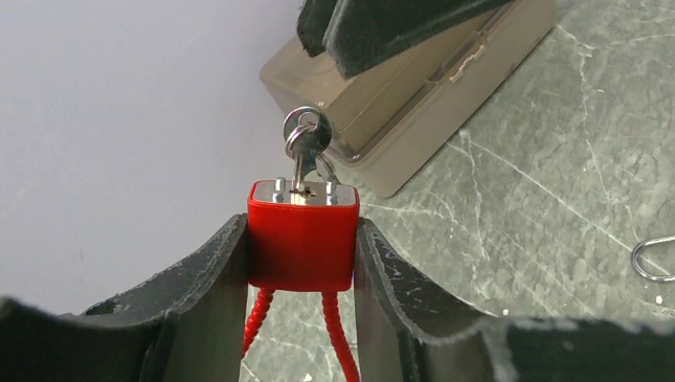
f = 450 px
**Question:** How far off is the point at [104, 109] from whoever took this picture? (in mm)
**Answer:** Roughly 592 millimetres.

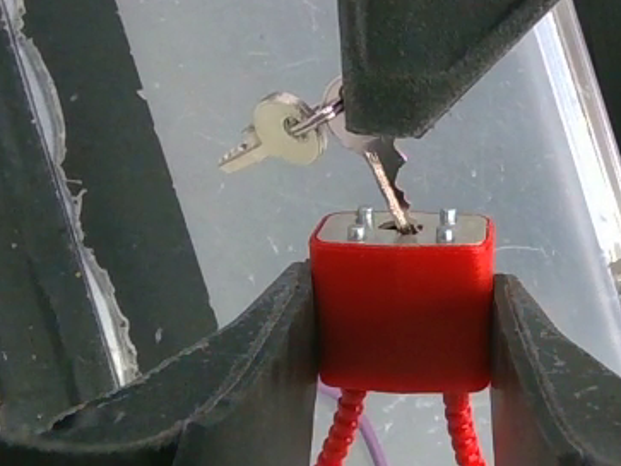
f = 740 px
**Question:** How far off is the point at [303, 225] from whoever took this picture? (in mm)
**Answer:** Roughly 445 millimetres.

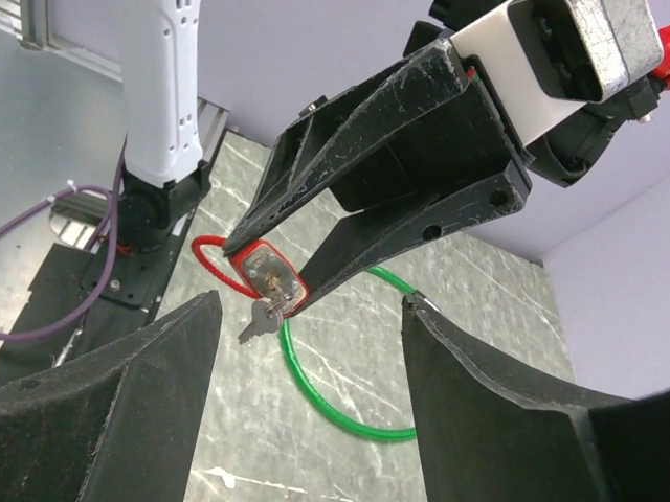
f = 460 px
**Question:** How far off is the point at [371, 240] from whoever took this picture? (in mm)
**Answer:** Roughly 213 millimetres.

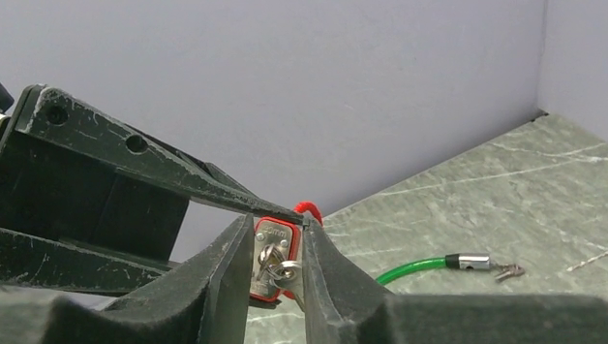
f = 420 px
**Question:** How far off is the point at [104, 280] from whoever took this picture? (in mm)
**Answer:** Roughly 171 millimetres.

